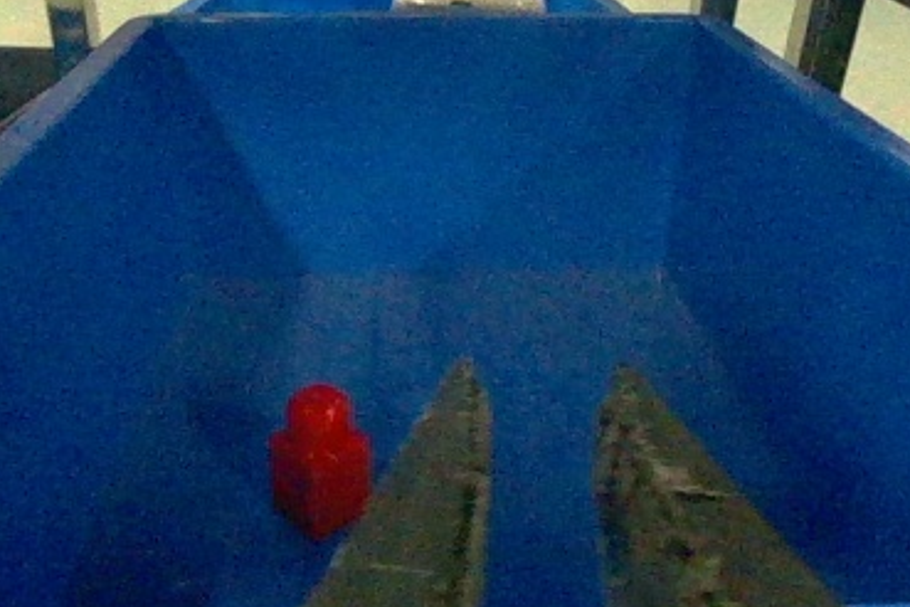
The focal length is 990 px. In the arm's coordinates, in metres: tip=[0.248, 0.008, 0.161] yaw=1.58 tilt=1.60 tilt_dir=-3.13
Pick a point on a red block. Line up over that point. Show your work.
Red block: at (321, 457)
Spot straight below the gripper: below the picture
Gap right in the picture ≈ -0.059 m
Gap up in the picture ≈ 0.213 m
Picture right, in the arm's axes = (cos(yaw), sin(yaw)) = (cos(1.58), sin(1.58)) = (-0.009, 1.000)
Picture up, in the arm's axes = (-sin(yaw), cos(yaw)) = (-1.000, -0.009)
Move = gap right * picture right + gap up * picture up = -0.059 * (-0.009, 1.000) + 0.213 * (-1.000, -0.009) = (-0.212, -0.061) m
Goal = tip + move = (0.248, 0.008) + (-0.212, -0.061) = (0.036, -0.053) m
Distance to move = sqrt((-0.212)^2 + (-0.061)^2) = 0.221 m
Lined up already (within 0.02 m)? 0.221 >= 0.02, so no
